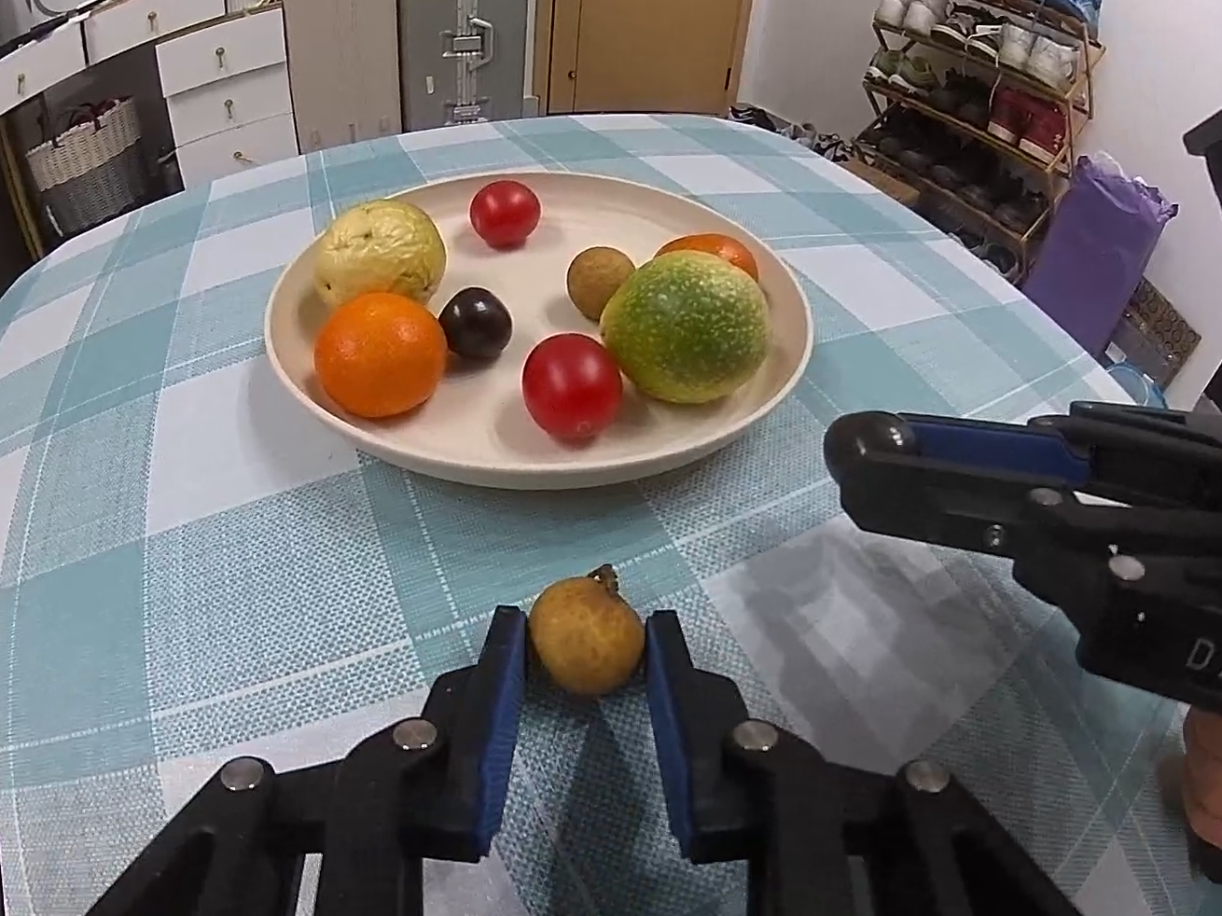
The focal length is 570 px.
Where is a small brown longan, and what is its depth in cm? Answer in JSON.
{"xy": [584, 648], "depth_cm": 12.9}
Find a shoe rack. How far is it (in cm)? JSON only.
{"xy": [973, 77], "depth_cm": 120.1}
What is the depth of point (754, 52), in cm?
220.8
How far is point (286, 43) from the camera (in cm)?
115.6
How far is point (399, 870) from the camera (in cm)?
5.1
